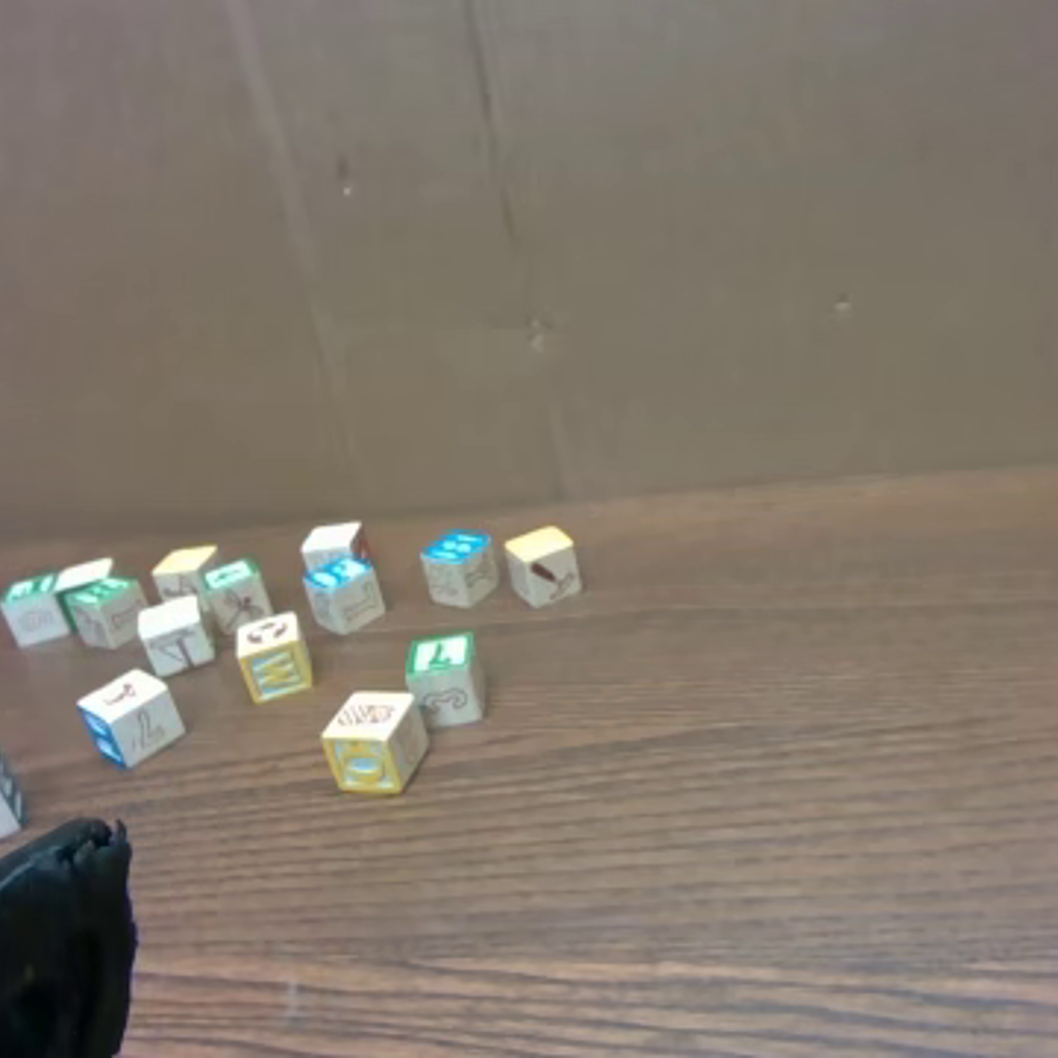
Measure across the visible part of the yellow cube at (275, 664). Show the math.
Actual size ~ 4.0 cm
Opposite edges: (262, 618), (284, 692)
Size in pixels = sqrt((284 - 262)**2 + (692 - 618)**2) = 77 px
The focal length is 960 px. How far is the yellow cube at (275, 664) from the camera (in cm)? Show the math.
Depth = focal length * actual size / size in pixels = 960 * 4.0 / 77 = 49.9 cm
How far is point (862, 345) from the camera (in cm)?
58.5
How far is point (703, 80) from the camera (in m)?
0.533
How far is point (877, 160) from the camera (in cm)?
53.9
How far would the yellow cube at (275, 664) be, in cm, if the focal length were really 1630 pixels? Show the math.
Depth = focal length * actual size / size in pixels = 1630 * 4.0 / 77 = 84.7 cm
